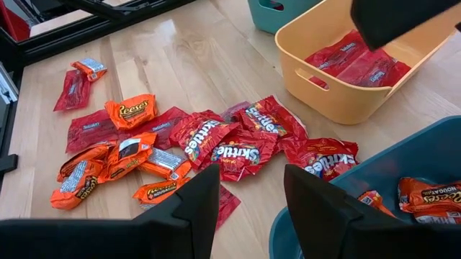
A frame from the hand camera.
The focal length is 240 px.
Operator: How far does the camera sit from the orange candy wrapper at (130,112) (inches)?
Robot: roughly 13.2 inches
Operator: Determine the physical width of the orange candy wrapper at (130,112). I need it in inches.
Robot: roughly 2.4 inches
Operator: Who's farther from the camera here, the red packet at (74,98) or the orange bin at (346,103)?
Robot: the red packet
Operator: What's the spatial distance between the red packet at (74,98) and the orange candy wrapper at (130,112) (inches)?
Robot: roughly 5.6 inches
